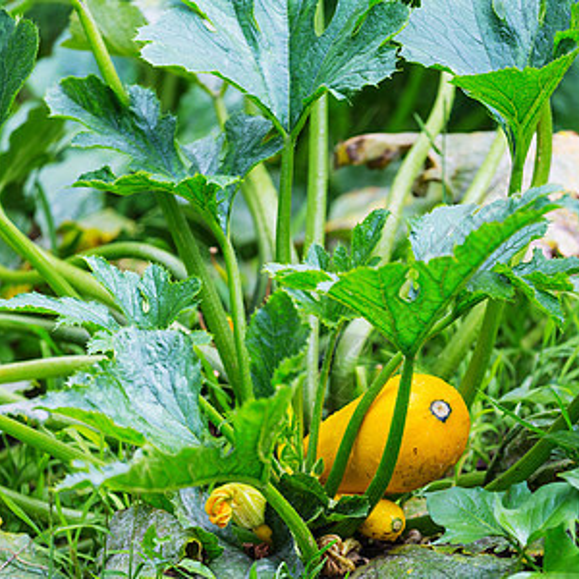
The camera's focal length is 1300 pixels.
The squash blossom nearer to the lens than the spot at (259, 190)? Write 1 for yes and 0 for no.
1

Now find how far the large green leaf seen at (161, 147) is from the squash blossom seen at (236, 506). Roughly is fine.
38 centimetres

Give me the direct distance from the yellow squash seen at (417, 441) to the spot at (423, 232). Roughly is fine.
22 centimetres

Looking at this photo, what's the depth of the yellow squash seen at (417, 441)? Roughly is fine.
125 centimetres

